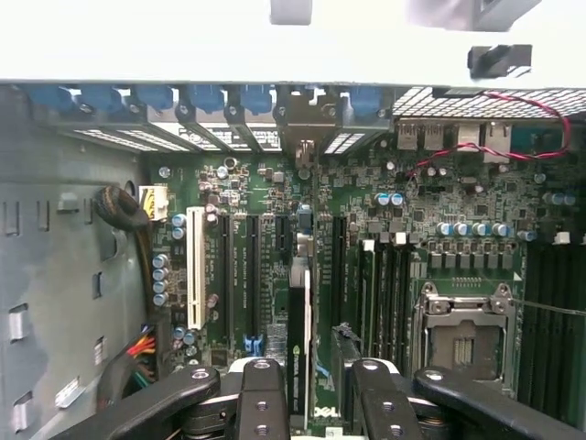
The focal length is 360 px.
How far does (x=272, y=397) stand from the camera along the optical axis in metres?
0.088

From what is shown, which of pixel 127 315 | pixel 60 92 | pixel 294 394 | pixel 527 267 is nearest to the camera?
pixel 60 92

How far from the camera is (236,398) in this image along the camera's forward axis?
0.094 metres

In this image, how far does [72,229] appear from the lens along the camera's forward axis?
7.15 inches

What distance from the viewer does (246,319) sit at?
10.43 inches

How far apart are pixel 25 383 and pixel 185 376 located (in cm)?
10.2

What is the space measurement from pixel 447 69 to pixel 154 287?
8.96 inches

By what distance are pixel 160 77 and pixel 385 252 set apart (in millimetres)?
194

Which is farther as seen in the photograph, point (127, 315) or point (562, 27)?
point (562, 27)

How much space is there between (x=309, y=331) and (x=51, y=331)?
0.124 metres

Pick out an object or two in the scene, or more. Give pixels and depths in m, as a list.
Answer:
- gpu (298, 357): 0.191 m
- motherboard (366, 210): 0.261 m

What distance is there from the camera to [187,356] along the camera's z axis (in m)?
0.268

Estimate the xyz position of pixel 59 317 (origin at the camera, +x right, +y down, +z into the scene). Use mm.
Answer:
(-112, 45, 172)

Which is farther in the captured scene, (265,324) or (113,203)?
(265,324)

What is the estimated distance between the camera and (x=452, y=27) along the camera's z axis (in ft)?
0.876

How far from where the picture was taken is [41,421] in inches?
6.31

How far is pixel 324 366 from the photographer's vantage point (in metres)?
0.267

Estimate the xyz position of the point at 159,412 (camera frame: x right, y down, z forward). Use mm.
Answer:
(-31, 44, 83)
